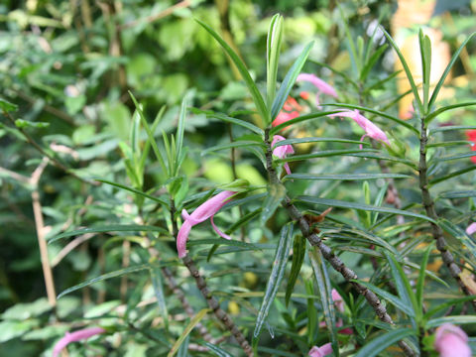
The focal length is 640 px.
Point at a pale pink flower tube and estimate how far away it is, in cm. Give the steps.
Position in the image: (201, 217)
Endpoints: (177, 250), (229, 191)
Size in pixels = √((229 − 177)² + (250 − 191)²) = 79 px
Actual size ≈ 3.7 cm
Distance from the camera = focal length × actual size / size in pixels = 640 × 3.7 / 79 = 30.0 cm
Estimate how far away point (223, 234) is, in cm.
32.6
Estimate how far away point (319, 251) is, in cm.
31.1
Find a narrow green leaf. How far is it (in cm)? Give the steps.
Position in the image: (360, 206)
Endpoints: (297, 197), (435, 222)
Size in pixels = √((435 − 297)² + (222 − 197)²) = 140 px
Actual size ≈ 6.6 cm
Distance from the camera = focal length × actual size / size in pixels = 640 × 6.6 / 140 = 30.2 cm
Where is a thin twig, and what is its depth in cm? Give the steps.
Position in the image: (42, 233)
Endpoints: (42, 160), (54, 306)
Size in pixels = √((54 − 42)² + (306 − 160)²) = 146 px
Actual size ≈ 13.6 cm
Distance from the camera = focal length × actual size / size in pixels = 640 × 13.6 / 146 = 59.6 cm
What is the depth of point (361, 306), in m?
0.351
